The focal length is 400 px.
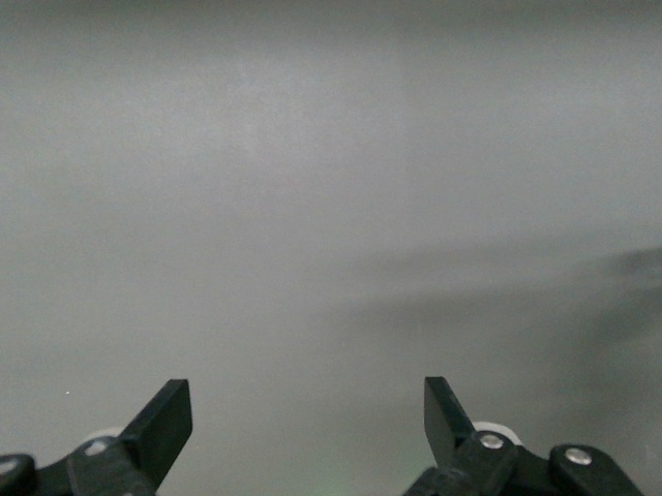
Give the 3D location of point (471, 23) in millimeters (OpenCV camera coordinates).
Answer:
(179, -299, 518)

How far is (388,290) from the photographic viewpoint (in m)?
0.59

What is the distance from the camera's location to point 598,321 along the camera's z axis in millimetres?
601

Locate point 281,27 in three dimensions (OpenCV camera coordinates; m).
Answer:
(-0.069, -0.296, 0.522)

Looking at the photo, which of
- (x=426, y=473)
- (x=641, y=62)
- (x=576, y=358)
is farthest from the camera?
(x=576, y=358)

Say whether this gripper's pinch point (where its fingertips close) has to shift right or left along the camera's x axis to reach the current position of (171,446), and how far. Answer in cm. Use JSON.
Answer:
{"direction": "left", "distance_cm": 4.5}

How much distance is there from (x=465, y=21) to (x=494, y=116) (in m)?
0.13

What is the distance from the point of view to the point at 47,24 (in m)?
0.52

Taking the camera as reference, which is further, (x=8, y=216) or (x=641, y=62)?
(x=8, y=216)

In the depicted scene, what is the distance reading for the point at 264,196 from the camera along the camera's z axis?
0.57m

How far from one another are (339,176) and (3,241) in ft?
1.65

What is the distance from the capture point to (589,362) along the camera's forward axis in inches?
24.18

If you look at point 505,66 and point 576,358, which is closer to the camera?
point 505,66

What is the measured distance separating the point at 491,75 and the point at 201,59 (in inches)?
15.30

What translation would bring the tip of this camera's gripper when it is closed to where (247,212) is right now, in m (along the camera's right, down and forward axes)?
(-0.113, -0.120, 0.409)

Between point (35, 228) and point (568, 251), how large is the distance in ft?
2.55

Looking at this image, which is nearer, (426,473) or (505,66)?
(426,473)

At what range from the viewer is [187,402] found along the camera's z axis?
0.492ft

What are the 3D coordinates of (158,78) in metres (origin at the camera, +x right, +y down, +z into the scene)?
(-0.237, -0.236, 0.537)

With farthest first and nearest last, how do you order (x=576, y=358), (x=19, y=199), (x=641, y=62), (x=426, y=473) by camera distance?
(x=576, y=358), (x=19, y=199), (x=641, y=62), (x=426, y=473)

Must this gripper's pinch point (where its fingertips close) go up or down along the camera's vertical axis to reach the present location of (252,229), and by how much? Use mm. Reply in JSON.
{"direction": "up", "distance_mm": 95}

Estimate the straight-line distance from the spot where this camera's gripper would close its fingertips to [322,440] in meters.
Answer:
0.54

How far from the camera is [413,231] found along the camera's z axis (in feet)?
1.89

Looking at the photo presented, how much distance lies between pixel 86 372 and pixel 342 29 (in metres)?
0.64

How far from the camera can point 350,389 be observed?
0.63 meters

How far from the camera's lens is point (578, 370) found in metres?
0.62

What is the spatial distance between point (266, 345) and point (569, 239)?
1.556ft
